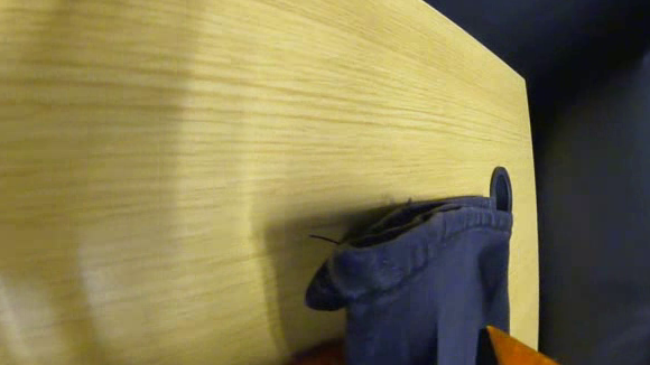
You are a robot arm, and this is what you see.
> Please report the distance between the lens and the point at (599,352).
0.299 m or so.
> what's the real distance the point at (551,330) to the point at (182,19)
approx 0.489 m
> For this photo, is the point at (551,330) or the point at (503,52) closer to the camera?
That's the point at (551,330).
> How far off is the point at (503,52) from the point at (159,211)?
Close to 0.472 m.
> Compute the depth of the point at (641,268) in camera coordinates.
Roughly 0.270 m from the viewpoint.
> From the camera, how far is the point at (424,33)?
It's 0.177 m away.
